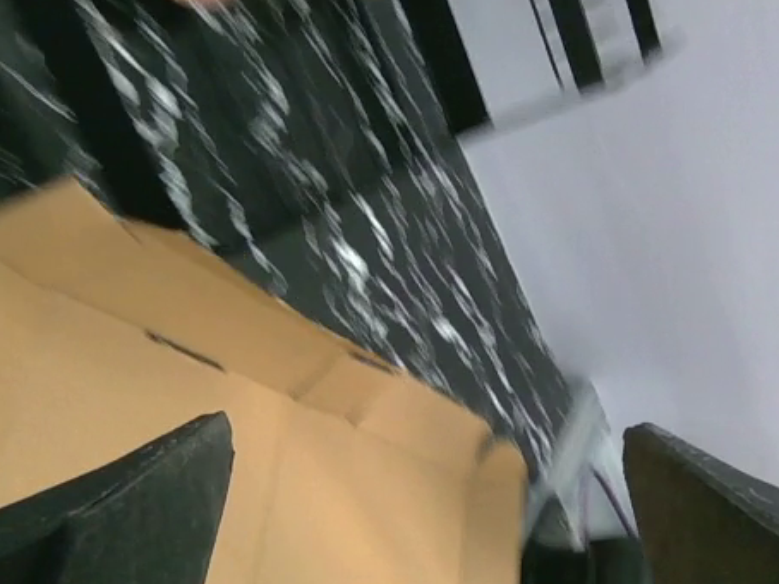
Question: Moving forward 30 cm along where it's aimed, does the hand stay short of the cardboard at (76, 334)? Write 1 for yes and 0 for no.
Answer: 0

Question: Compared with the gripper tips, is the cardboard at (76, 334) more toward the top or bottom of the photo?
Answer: top

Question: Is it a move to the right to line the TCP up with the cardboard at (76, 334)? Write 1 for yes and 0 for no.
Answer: 0

